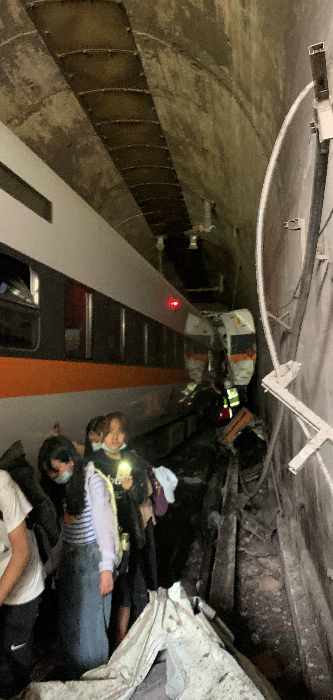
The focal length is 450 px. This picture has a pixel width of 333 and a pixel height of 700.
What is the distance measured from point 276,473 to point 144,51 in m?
5.83

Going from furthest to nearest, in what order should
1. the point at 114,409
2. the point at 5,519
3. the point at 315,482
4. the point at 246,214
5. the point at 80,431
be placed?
the point at 246,214
the point at 114,409
the point at 80,431
the point at 315,482
the point at 5,519

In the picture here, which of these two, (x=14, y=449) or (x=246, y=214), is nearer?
(x=14, y=449)

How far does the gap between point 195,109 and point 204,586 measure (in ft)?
19.3

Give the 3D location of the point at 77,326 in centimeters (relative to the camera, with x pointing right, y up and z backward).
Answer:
(-79, 21, -401)

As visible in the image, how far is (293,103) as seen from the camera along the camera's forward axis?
312cm

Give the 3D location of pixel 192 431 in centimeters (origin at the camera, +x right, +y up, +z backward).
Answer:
(63, -194, -1076)

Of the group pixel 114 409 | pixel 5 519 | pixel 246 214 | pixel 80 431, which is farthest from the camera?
pixel 246 214

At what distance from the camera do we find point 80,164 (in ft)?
25.7

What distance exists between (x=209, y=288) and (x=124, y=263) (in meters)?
12.9

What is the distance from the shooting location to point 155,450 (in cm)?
726

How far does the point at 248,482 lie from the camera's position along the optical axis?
7816 millimetres

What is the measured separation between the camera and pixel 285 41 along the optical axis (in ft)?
10.7

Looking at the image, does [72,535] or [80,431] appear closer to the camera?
[72,535]

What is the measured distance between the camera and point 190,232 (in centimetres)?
1045

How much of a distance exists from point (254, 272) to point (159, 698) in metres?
7.87

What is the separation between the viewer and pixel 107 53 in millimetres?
5840

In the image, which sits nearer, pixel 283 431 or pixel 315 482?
pixel 315 482

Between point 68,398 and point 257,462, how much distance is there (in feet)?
20.2

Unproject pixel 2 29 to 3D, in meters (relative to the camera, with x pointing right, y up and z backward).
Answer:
(-1.87, 3.65, -5.14)

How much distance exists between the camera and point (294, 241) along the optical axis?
3.60 metres

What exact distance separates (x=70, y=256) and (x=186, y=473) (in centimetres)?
557

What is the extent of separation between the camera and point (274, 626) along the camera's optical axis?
3.73 m
